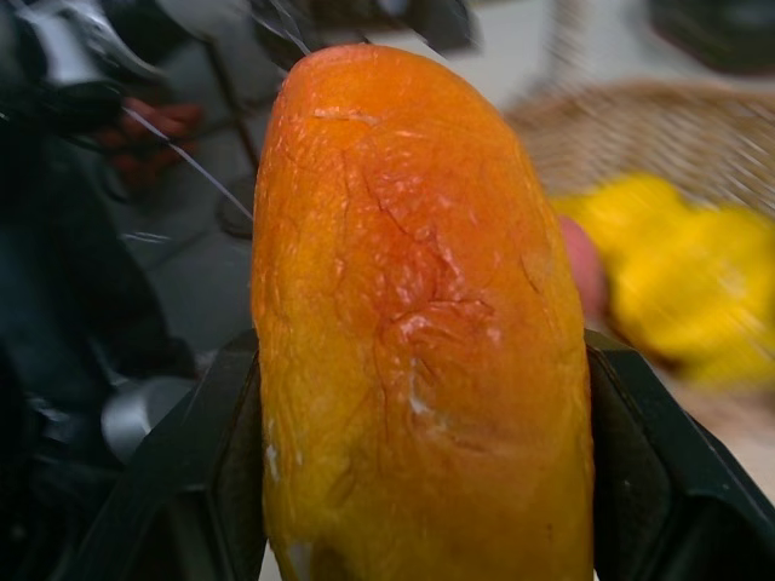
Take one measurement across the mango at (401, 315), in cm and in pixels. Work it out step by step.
Real size ≈ 4.6 cm
Endpoints: (254, 323), (581, 307)
Apparent size = √((581 - 254)² + (323 - 307)²) = 327 px
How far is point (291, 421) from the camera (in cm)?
6.0
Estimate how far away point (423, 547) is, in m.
0.054
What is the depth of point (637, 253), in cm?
23.5
